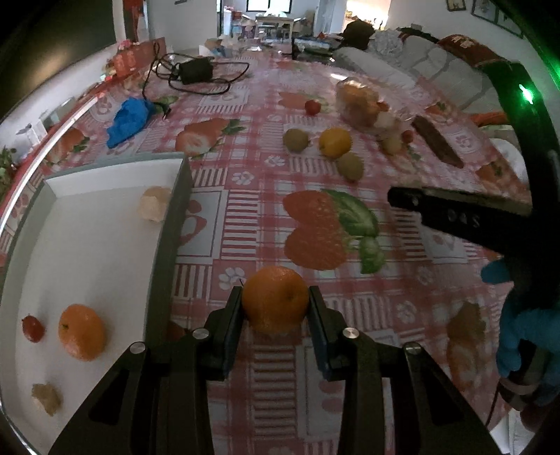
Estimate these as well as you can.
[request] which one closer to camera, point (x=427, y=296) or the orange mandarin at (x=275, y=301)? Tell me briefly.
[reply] The orange mandarin at (x=275, y=301), by the look of it.
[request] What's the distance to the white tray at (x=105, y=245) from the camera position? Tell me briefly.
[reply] 13.6 cm from the camera.
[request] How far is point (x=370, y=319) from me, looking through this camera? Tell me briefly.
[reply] Depth: 12.9 cm.
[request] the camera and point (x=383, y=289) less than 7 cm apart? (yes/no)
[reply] No.
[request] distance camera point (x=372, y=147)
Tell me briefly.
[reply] I'd say 23.6 cm.
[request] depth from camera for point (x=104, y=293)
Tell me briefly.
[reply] Somewhere near 11.7 cm.
